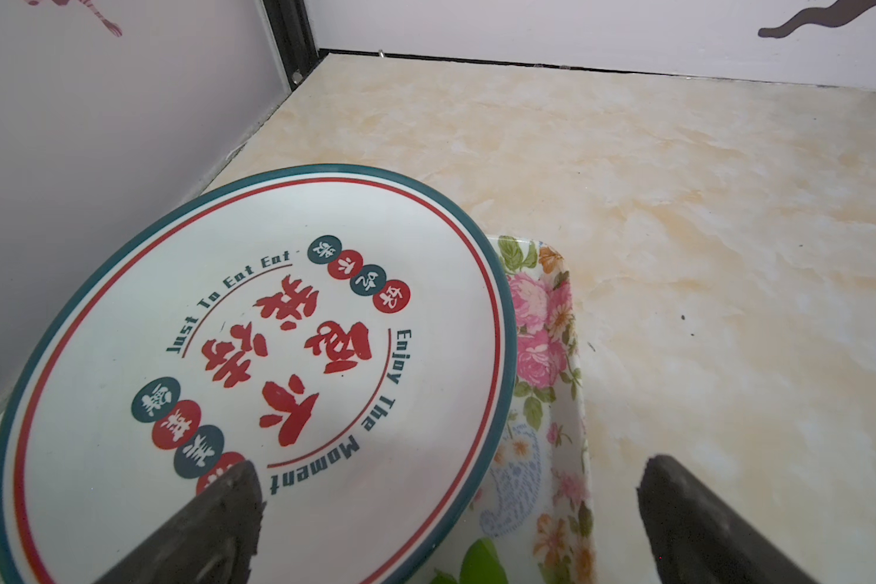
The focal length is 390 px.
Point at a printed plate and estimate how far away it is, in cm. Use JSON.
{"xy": [415, 264], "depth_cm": 19.3}
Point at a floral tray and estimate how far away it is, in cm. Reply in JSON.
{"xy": [554, 314], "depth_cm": 18.9}
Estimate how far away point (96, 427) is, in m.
0.140
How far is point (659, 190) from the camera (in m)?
0.256
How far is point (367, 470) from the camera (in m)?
0.135
